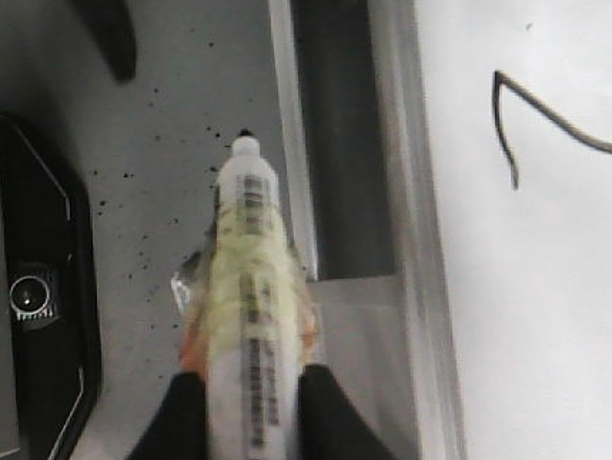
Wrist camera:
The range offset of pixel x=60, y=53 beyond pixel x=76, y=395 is 16.4 cm.
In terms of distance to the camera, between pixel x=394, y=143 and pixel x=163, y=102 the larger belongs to pixel x=163, y=102.
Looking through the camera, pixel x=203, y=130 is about 110.5 cm away.
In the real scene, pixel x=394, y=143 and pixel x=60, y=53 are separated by 93.3 cm, point to point.
